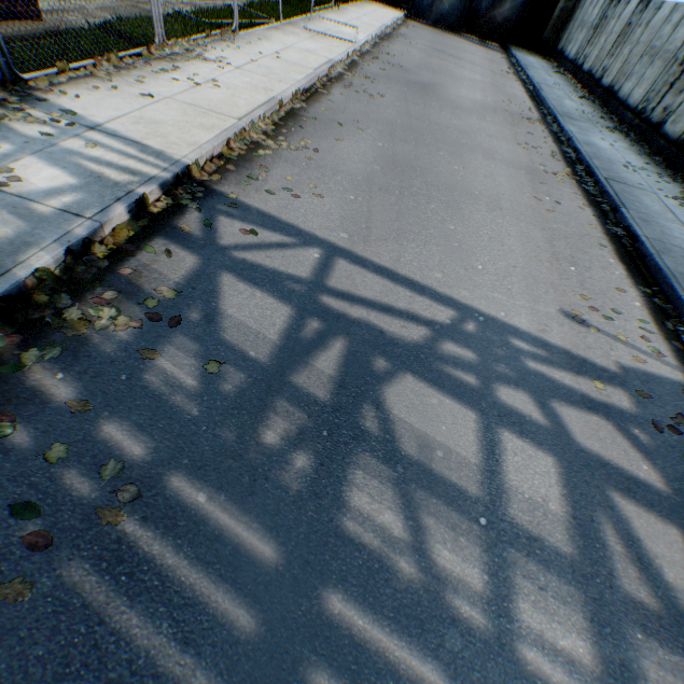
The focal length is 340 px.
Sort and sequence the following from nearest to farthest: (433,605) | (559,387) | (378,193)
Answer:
1. (433,605)
2. (559,387)
3. (378,193)

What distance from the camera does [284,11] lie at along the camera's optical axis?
1451cm

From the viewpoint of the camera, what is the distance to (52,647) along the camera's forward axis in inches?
70.6

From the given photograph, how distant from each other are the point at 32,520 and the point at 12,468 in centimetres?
41

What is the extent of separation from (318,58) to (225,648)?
1329cm

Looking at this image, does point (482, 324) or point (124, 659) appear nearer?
point (124, 659)

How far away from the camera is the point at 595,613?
2409mm

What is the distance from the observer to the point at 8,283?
9.65 ft

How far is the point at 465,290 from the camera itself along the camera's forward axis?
4.58m

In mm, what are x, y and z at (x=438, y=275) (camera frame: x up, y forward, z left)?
(907, 4680, -1320)

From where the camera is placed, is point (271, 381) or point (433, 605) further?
point (271, 381)

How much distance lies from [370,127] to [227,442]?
794 cm

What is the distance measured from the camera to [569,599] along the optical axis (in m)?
2.43

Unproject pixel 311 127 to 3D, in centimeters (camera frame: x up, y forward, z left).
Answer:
(449, 721, 63)

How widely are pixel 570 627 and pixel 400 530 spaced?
1.26m

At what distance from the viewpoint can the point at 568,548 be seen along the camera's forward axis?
266 centimetres

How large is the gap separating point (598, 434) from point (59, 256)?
18.3 feet

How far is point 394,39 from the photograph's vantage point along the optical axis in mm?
17052

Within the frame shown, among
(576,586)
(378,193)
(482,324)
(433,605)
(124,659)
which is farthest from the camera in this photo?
(378,193)

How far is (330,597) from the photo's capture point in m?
2.16

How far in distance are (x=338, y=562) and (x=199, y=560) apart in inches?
34.7

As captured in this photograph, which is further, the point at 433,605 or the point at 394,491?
the point at 394,491

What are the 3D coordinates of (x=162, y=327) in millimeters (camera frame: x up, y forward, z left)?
(130, 3214, 1674)
